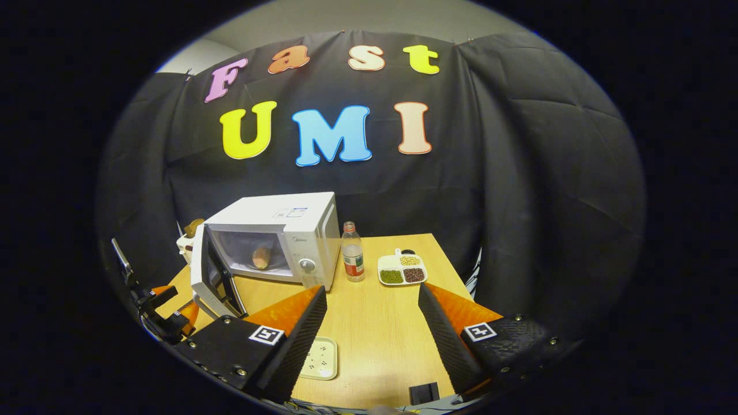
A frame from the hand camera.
Of point (346, 107) and point (391, 226), nearest the camera position is point (346, 107).
Of point (492, 142) and point (468, 241), nearest the camera position is point (492, 142).
From the look of it, point (396, 140) is 801 mm from the camera.
The segment joining point (396, 140) and point (346, 107) has a length of 296 mm.
From the viewpoint of this photo, point (502, 106) is 534 mm away.
distance from point (492, 142) to point (468, 241) is roughly 642 mm
